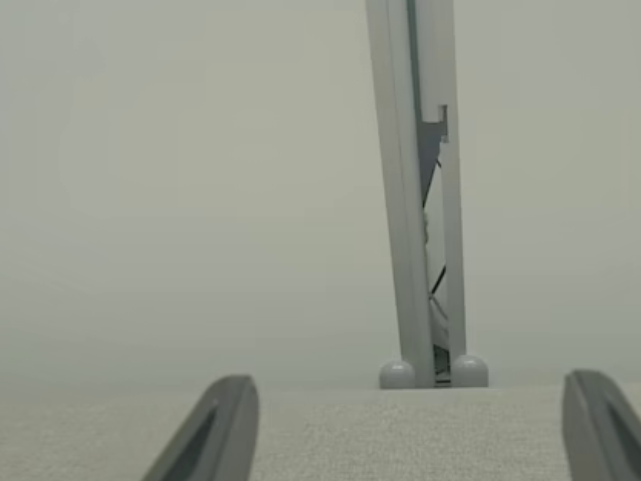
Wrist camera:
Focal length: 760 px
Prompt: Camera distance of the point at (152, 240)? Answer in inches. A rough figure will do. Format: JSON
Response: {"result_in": 31}

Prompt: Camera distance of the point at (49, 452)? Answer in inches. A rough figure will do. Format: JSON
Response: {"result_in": 18}

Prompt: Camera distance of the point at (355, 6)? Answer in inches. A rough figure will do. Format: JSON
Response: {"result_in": 27}

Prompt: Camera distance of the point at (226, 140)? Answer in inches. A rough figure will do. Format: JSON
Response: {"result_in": 29}

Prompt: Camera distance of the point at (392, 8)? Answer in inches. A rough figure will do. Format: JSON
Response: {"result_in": 27}

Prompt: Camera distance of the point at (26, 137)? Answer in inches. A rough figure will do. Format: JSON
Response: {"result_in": 30}

